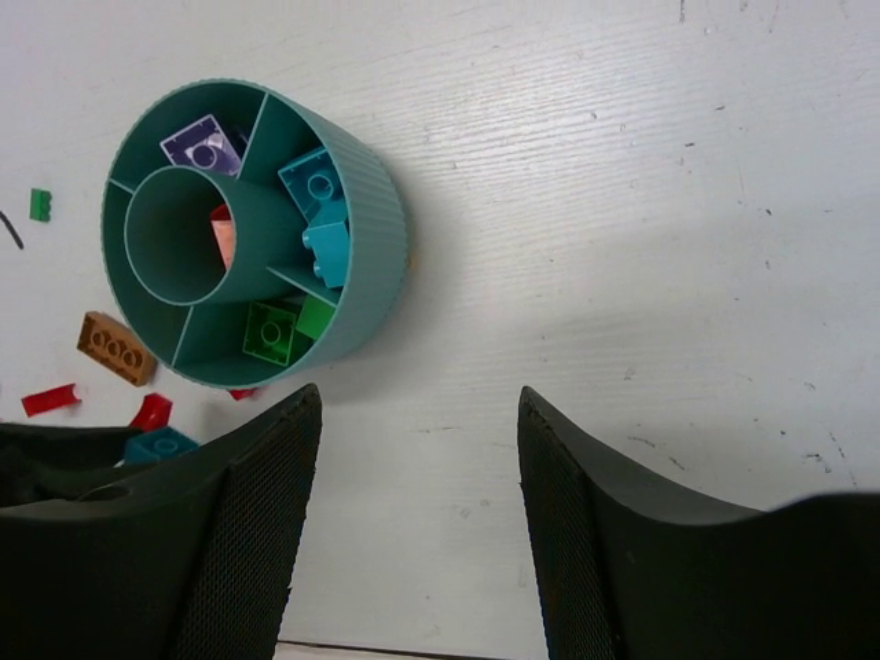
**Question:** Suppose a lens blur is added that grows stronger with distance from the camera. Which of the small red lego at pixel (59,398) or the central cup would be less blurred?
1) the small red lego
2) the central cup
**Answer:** 2) the central cup

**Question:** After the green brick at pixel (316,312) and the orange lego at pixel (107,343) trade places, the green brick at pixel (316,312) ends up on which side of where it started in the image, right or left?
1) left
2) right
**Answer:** 1) left

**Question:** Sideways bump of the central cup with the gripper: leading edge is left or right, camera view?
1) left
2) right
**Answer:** 1) left

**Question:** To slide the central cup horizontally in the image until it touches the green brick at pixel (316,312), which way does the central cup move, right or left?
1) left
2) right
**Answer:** 2) right

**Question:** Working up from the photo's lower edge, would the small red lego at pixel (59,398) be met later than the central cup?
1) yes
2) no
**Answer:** 2) no

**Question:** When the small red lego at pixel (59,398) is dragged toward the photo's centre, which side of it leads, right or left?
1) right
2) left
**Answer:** 1) right

